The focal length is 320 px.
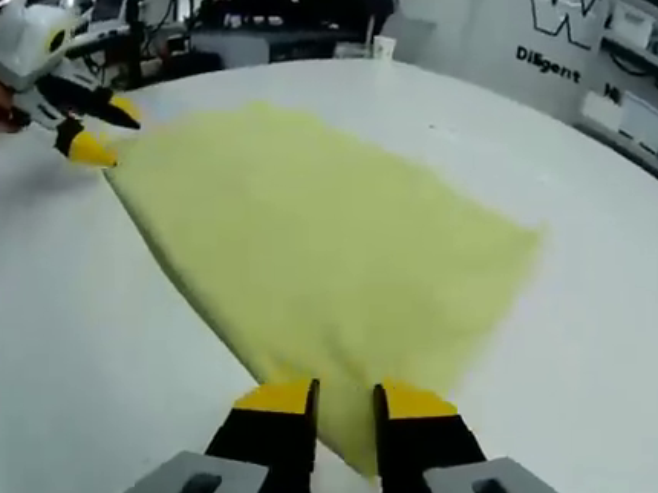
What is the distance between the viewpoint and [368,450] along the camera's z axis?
108 millimetres

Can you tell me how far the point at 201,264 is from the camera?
0.179 metres

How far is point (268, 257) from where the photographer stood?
0.188 metres

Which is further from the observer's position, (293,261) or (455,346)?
(293,261)

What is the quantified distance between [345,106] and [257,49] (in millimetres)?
1898

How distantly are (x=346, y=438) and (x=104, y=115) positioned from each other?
0.338m

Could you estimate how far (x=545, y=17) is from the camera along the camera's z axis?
4.947 feet

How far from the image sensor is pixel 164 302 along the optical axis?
15.5cm

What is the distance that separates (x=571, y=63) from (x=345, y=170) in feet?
8.134

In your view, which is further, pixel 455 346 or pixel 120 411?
pixel 455 346

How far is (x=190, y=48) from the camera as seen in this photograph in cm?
229.0

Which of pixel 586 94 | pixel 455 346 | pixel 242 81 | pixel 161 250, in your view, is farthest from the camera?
pixel 586 94

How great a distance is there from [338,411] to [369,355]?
3.1 cm

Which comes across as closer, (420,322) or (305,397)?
(305,397)

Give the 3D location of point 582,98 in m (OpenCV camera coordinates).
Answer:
(1.432, -0.822, 1.272)

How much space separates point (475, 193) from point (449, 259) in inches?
4.55

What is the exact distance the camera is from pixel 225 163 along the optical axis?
26.8 cm

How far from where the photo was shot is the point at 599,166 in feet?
1.486

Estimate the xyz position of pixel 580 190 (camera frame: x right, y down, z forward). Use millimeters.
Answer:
(339, -72, 336)

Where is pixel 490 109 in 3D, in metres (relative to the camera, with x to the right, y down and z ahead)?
(0.347, -0.293, 0.592)

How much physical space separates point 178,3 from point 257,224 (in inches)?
254.15

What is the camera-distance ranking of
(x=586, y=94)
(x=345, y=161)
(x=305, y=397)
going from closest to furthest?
(x=305, y=397), (x=345, y=161), (x=586, y=94)

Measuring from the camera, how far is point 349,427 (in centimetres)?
11.6
